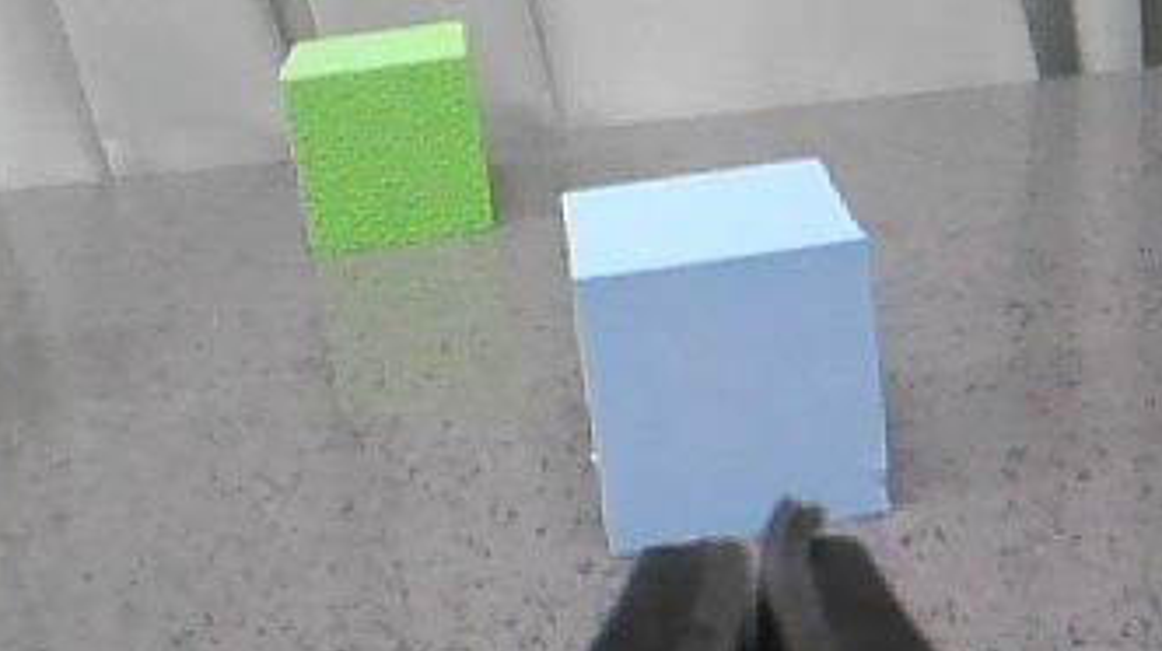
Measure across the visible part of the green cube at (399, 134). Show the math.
True size ≈ 5.8 cm
Opposite edges: (296, 151), (476, 122)
Apparent size = √((476 - 296)² + (151 - 122)²) = 182 px
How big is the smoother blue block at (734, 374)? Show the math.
True size ≈ 7.9 cm
Opposite edges: (706, 176), (756, 526)
Apparent size = √((756 - 706)² + (526 - 176)²) = 354 px
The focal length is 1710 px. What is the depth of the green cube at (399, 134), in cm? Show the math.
Distance = focal length · true size / apparent size = 1710 · 5.8 / 182 = 54.5 cm
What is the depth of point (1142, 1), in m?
0.713
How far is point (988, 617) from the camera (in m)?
0.314
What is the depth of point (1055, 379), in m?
0.411
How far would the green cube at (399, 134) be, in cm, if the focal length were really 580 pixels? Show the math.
Distance = focal length · true size / apparent size = 580 · 5.8 / 182 = 18.5 cm
